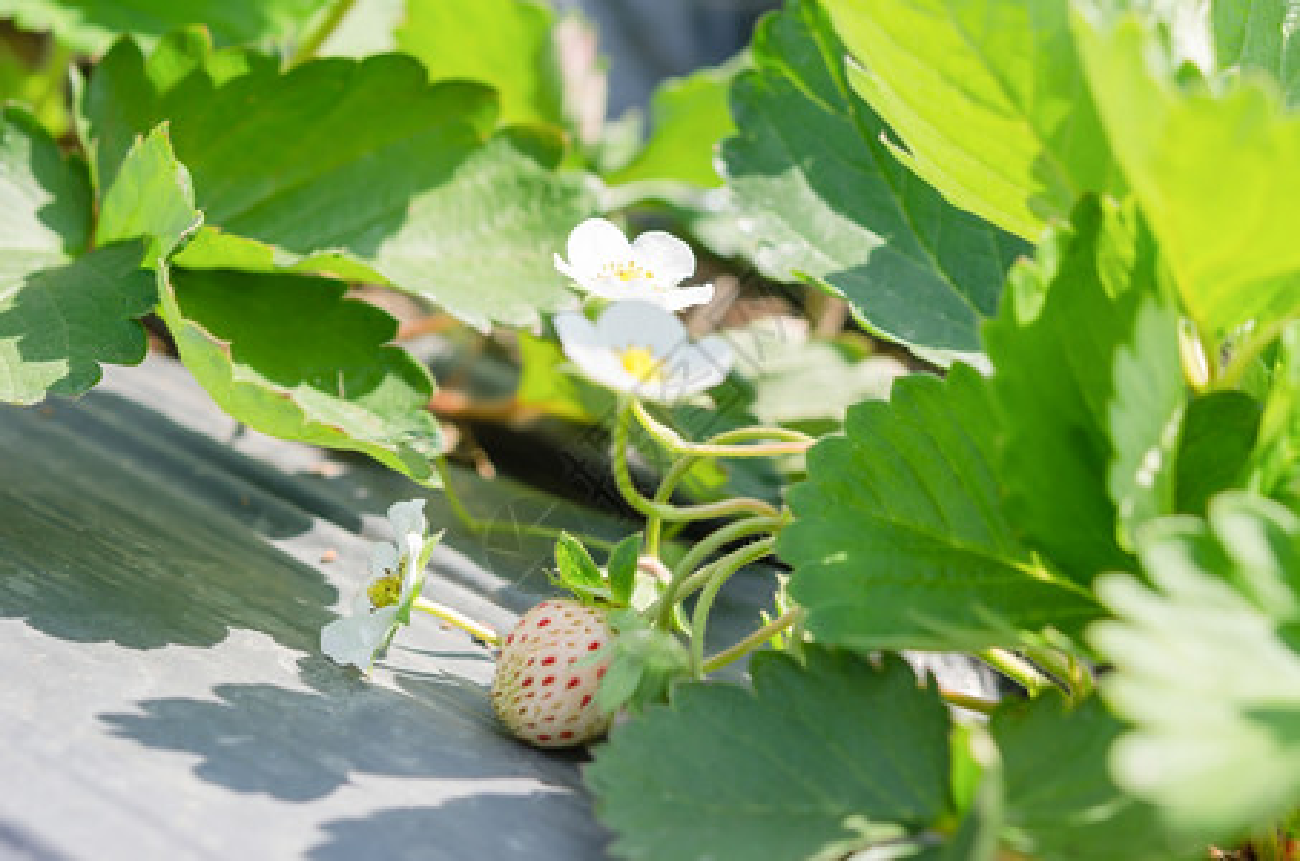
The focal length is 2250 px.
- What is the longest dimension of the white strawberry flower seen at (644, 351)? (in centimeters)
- Roughly 2.4 cm
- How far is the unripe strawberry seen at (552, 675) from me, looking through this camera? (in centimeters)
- Roughly 31.0 cm
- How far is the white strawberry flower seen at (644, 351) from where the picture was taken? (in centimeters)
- Roughly 31.1 cm
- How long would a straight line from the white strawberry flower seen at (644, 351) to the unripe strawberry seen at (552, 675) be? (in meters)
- Roughly 0.046 m
